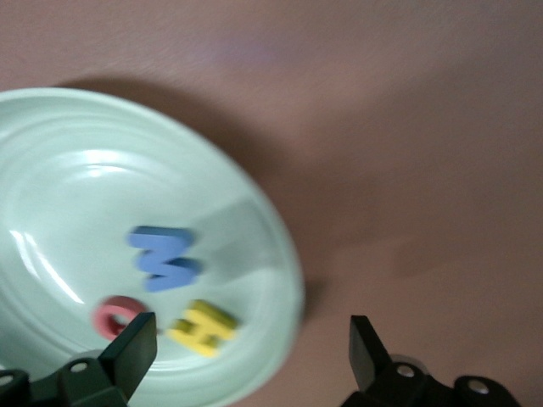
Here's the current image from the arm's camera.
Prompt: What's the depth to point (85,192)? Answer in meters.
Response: 0.170 m

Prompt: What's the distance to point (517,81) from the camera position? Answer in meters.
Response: 0.142 m

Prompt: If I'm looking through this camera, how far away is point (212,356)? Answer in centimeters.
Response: 20.7 cm

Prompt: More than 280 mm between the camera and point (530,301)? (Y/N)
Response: N

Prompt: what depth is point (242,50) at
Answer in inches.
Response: 5.6 in

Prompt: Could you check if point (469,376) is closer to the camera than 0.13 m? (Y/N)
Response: Y

